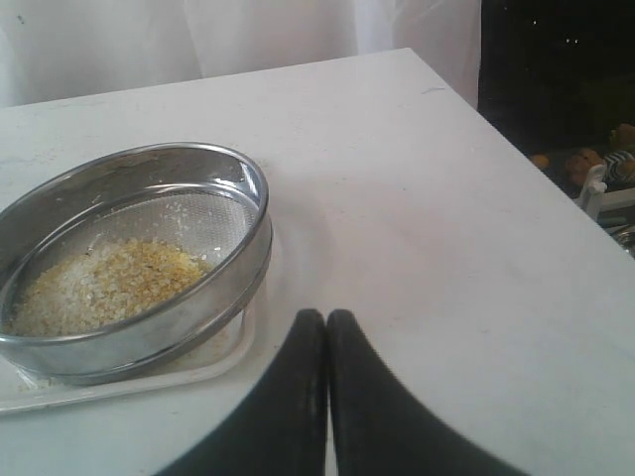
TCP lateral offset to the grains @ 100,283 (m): left by 0.155
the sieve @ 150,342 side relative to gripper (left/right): left
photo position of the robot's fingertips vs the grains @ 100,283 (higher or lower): lower
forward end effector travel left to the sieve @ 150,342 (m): 0.138
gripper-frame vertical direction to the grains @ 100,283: down
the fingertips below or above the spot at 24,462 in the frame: above
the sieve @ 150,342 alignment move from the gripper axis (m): left by 0.095 / down by 0.091
